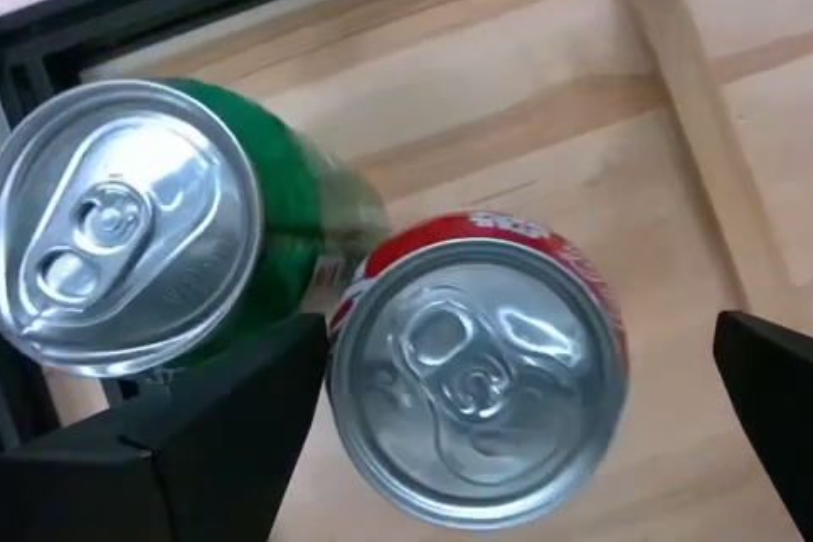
If the items were numbered upward starting from the bottom of the picture, which of the red can near x=477, y=377 or the green can near x=116, y=226 gets the larger number?
Answer: The green can
If someone pokes the left side of the red can near x=477, y=377 from the camera's perspective, does it slide closer or farther with respect to the green can near x=116, y=226?
Answer: Farther
In a left-to-right mirrored copy of this picture, which half holds the green can near x=116, y=226: left or right?
Answer: Right
If a banner gradually covered the image from the bottom up, which of the red can near x=477, y=377 or the green can near x=116, y=226 would be hidden first?
Answer: The red can
